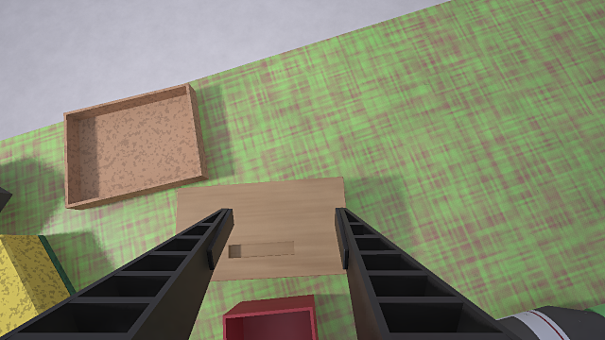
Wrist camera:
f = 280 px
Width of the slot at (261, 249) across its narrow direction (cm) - 1.0 cm
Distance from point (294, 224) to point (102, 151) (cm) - 20.9 cm
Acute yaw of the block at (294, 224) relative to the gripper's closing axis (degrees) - 3 deg
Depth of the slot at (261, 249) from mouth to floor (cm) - 0.5 cm
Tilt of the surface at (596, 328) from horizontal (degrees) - 39 deg
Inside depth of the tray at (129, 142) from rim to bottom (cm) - 1.4 cm
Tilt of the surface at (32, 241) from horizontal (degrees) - 89 deg
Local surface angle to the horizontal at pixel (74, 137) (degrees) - 89 deg
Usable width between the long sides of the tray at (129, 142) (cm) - 9.0 cm
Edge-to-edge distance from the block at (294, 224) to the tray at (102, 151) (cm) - 1.0 cm
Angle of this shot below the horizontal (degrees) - 76 deg
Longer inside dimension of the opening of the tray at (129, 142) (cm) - 12.0 cm
